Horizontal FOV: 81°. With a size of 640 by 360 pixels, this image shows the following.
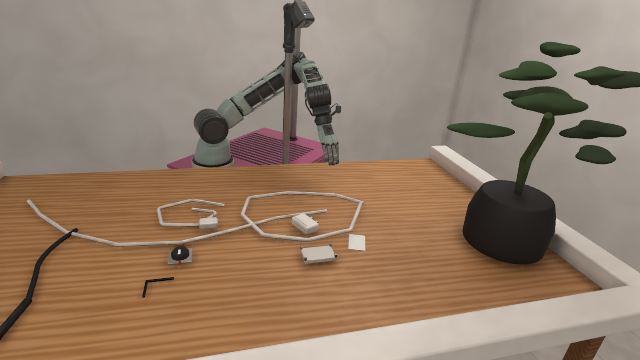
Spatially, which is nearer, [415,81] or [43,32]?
[43,32]

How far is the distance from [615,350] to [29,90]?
145.18 inches

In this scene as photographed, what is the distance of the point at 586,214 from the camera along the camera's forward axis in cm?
225.9

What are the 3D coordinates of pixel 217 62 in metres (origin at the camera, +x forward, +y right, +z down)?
(2.773, -0.753, -0.863)

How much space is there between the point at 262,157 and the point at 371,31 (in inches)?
64.84

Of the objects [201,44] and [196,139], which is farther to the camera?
[196,139]

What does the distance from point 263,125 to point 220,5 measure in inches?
36.26

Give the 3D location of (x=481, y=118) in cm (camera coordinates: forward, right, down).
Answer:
(310.1, 132.7, -50.5)

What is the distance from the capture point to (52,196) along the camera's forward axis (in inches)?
47.22

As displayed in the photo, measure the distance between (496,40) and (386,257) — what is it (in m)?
2.544

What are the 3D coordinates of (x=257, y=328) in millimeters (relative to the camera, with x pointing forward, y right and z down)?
(784, -130, 309)

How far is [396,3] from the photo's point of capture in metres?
2.921

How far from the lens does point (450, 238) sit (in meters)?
1.141

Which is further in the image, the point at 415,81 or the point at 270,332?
the point at 415,81

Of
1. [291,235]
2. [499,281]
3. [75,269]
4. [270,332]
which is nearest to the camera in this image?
[270,332]

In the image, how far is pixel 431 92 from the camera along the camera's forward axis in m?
3.340

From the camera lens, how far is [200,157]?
5.466 feet

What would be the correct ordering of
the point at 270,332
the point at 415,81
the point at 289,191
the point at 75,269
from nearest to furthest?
the point at 270,332 → the point at 75,269 → the point at 289,191 → the point at 415,81

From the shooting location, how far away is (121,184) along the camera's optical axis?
1.302m

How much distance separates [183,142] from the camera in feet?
9.729

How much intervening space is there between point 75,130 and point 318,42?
189.6cm

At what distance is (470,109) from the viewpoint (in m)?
3.228

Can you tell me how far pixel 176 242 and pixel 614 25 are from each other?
2450mm
